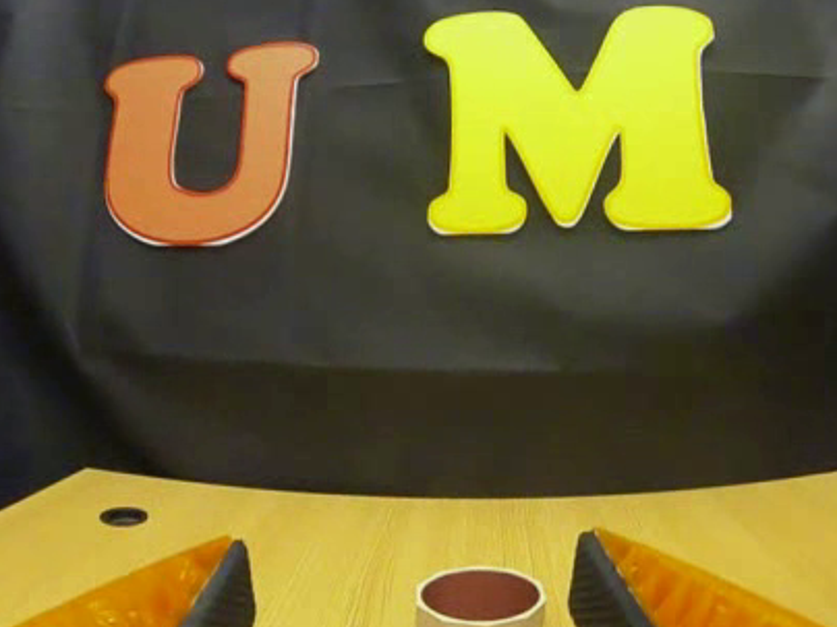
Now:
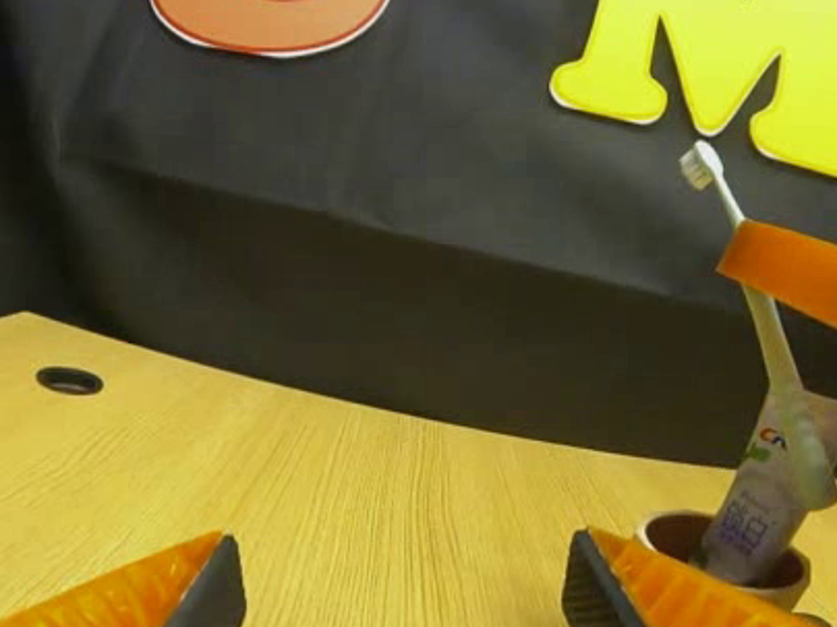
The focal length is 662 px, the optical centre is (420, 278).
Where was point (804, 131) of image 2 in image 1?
[656, 197]
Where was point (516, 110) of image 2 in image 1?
[407, 246]
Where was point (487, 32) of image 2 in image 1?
[370, 183]
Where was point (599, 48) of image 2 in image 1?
[460, 176]
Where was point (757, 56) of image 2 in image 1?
[598, 142]
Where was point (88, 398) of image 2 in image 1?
[138, 527]
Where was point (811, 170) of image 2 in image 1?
[670, 230]
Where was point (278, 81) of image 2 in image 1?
[223, 263]
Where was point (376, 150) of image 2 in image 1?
[307, 302]
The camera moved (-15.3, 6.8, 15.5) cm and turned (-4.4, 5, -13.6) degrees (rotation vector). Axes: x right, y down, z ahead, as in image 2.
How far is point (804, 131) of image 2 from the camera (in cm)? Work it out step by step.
In image 1: (656, 197)
Lens distortion: too large to triangulate
Estimated depth ≈ 57.0 cm
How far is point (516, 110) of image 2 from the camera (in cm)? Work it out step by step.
In image 1: (407, 246)
Lens distortion: too large to triangulate
Estimated depth ≈ 59.2 cm
